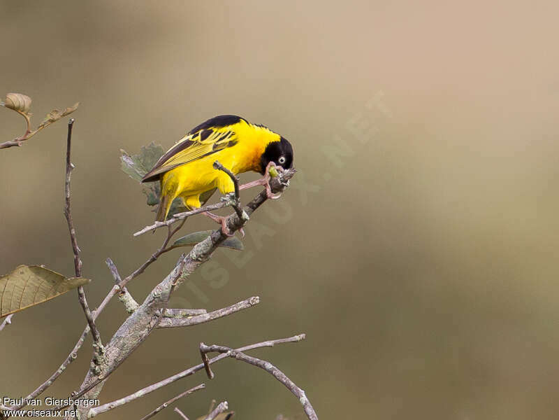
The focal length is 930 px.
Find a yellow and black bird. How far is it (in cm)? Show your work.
Pixel: (210, 148)
Opposite edges: (142, 180), (279, 134)
Span in the image = √((279 − 142)² + (180 − 134)²) = 145 px
True span ≈ 11.5 cm
Depth = focal length × true span / span in the image = 930 × 11.5 / 145 = 73.8 cm
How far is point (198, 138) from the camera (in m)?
0.735
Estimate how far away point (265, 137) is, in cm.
77.6
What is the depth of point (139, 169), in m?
0.562
